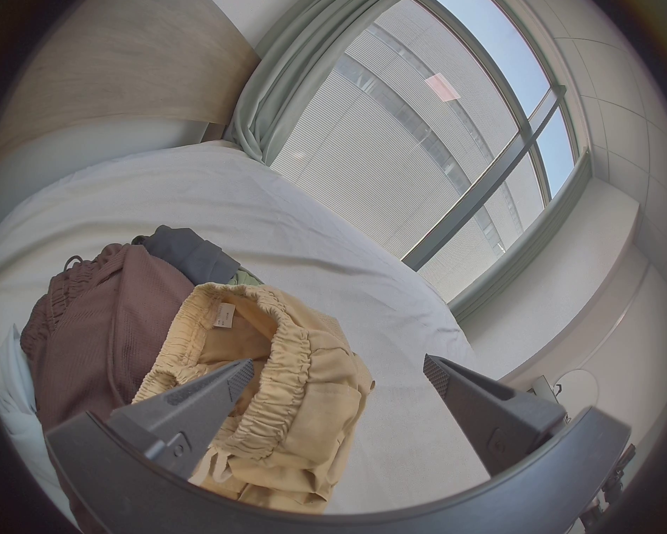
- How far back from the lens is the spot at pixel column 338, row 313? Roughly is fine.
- 41 centimeters
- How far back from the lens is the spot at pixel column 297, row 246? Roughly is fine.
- 50 centimeters
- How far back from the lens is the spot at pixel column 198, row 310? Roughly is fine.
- 17 centimeters
